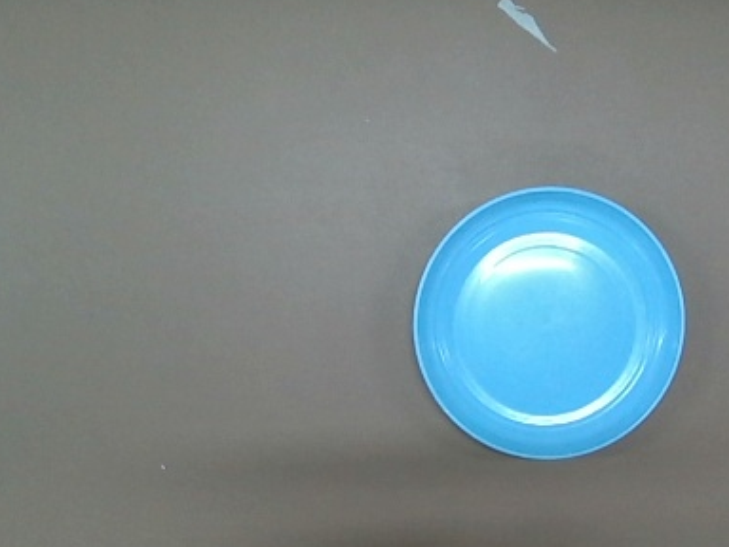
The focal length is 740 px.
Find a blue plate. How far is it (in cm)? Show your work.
Pixel: (551, 321)
Edge pixels: (412, 322), (686, 322)
Apparent size = 686 − 412 = 274 px
Actual size ≈ 20.0 cm
Depth = focal length × actual size / apparent size = 740 × 20.0 / 274 = 54.0 cm
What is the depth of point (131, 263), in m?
0.54
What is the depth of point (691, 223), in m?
0.56
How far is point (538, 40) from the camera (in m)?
0.54
